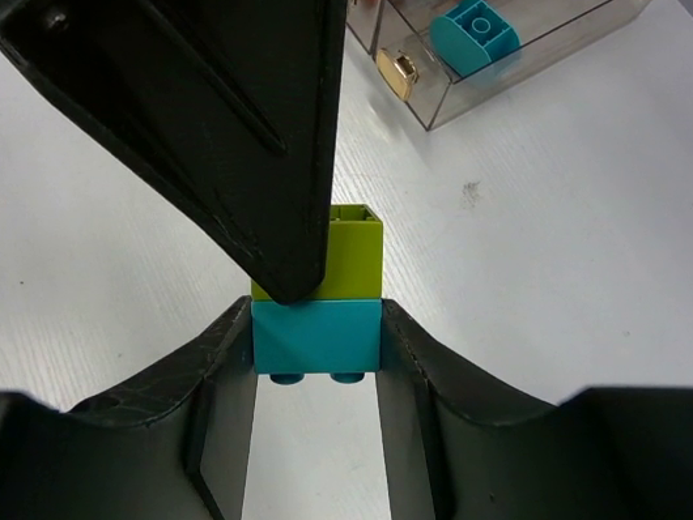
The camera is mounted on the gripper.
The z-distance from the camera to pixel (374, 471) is thirteen inches.
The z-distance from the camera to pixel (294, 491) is twelve inches.
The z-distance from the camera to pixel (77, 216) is fourteen inches.
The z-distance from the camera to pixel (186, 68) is four inches.
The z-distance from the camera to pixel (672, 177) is sixteen inches.
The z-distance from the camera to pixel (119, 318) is thirteen inches.
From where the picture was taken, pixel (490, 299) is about fourteen inches away.
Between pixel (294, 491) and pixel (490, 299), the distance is seven inches.
